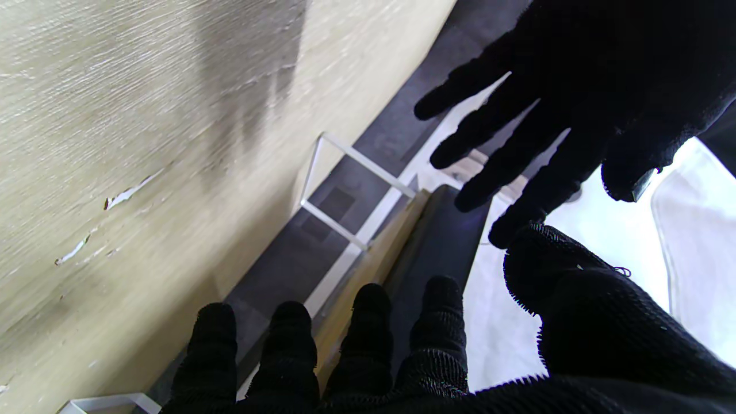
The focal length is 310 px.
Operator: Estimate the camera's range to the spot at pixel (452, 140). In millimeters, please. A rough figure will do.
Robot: 225
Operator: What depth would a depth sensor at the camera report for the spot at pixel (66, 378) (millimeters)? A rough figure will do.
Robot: 207
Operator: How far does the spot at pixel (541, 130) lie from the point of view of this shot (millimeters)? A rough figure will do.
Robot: 197
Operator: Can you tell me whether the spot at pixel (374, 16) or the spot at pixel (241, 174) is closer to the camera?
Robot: spot at pixel (241, 174)
